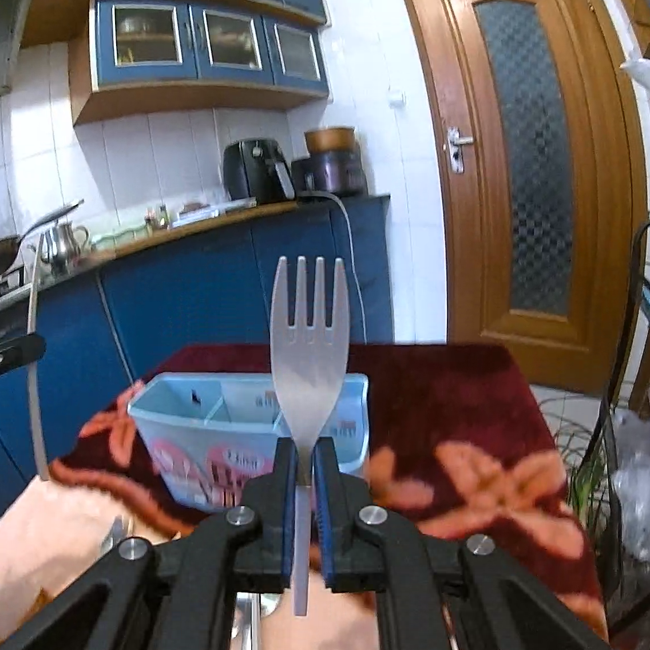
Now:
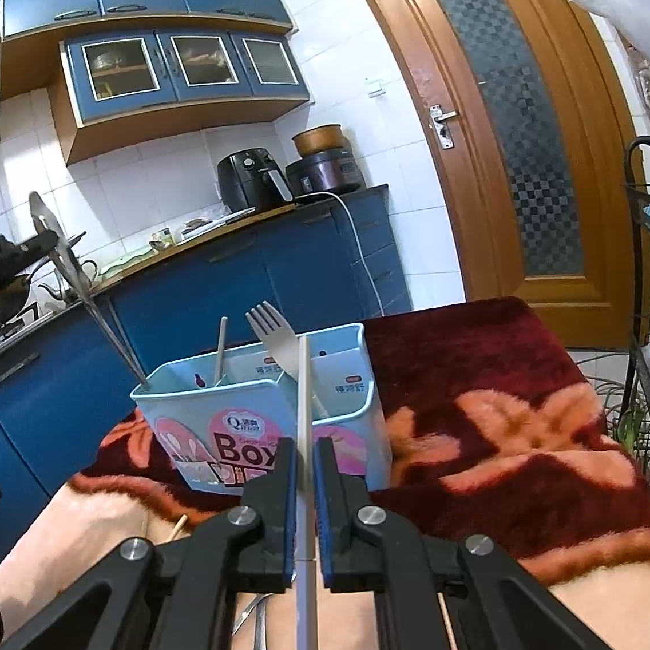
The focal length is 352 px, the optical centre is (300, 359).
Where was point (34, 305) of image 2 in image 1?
[21, 268]
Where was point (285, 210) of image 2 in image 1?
[285, 208]
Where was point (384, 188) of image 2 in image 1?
[386, 198]
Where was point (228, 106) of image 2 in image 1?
[246, 91]
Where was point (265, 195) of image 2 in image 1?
[267, 187]
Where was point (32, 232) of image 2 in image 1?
[29, 190]
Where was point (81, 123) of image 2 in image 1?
[96, 87]
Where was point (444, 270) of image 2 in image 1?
[430, 289]
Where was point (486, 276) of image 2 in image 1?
[471, 302]
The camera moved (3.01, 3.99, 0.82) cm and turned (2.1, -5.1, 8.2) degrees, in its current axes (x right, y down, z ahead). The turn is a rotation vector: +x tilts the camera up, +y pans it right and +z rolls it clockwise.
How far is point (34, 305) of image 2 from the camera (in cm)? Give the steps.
Same point in image 1: (21, 268)
Lens distortion: too large to triangulate
Depth ≈ 79.8 cm
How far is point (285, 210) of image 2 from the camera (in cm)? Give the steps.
Same point in image 1: (285, 208)
Lens distortion: too large to triangulate
Depth ≈ 102.2 cm
